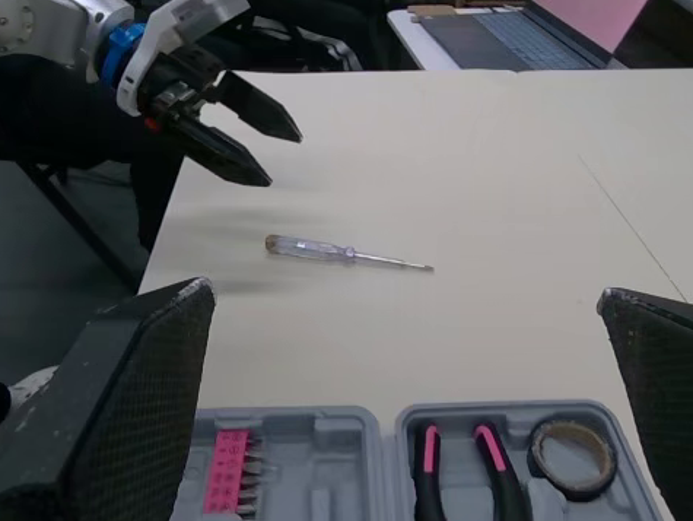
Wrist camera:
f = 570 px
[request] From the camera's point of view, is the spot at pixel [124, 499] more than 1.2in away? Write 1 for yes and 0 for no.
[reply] 1
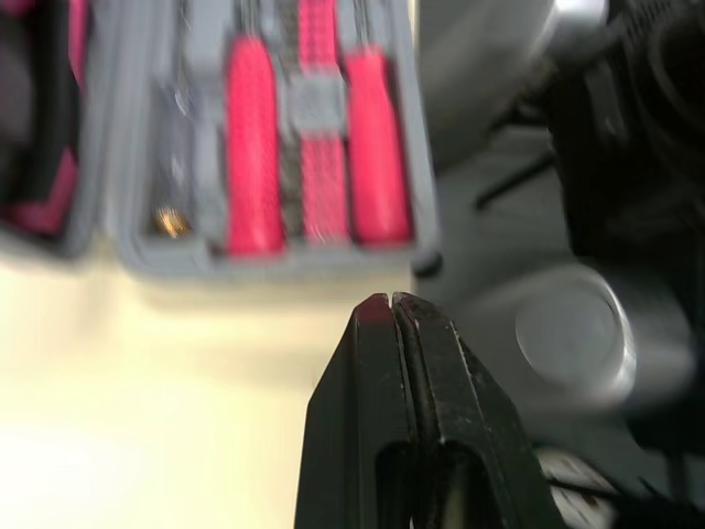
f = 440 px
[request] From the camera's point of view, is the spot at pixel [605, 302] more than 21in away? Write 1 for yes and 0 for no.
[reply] 0
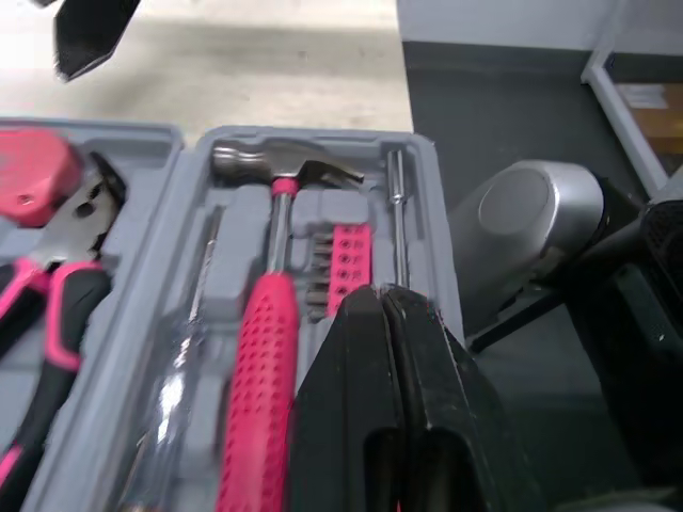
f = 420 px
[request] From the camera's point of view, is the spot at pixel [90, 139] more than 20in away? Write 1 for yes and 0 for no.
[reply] 0
